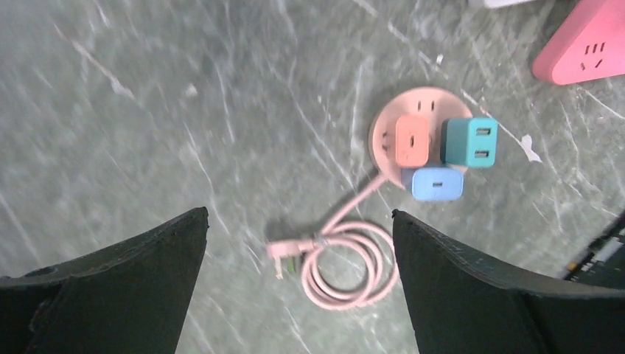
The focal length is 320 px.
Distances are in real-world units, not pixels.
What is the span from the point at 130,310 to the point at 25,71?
0.397 meters

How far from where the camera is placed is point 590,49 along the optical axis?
27.9cm

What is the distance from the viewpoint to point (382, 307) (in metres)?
0.360

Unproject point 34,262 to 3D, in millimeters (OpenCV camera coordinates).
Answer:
(-329, 98, 373)

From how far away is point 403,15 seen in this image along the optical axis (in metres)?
0.318

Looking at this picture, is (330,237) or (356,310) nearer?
(330,237)

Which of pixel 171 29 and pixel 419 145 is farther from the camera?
pixel 171 29

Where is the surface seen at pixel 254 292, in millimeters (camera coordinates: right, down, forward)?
(-65, 130, 365)

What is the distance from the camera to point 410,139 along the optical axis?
26.6 cm

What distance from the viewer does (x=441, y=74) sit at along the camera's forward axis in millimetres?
324

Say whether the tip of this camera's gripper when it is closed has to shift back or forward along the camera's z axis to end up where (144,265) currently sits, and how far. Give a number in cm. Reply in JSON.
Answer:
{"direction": "back", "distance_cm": 5.5}

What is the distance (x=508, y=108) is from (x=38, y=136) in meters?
0.510

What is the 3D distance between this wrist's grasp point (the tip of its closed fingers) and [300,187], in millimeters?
197

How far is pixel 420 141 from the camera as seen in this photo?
26.4cm

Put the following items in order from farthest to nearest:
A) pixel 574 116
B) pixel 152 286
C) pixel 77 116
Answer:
1. pixel 77 116
2. pixel 574 116
3. pixel 152 286

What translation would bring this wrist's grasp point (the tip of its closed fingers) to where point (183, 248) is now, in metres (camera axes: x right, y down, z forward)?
(-0.043, 0.009, -0.027)

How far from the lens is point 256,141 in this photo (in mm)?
342

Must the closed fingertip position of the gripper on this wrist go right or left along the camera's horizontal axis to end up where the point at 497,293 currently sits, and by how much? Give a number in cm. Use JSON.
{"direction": "right", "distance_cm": 4.4}

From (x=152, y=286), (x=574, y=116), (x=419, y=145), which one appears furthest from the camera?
(x=574, y=116)

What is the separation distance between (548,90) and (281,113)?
27.5 centimetres

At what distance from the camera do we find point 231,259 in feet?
1.183

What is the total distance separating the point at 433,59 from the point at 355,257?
0.737 feet

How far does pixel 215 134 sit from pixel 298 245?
0.148 metres

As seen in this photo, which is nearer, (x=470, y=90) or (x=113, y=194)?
(x=470, y=90)

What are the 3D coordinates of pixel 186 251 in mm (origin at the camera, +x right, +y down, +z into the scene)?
(-50, 29, 125)

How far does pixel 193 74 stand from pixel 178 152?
8.4cm

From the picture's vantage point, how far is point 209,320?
0.372 meters
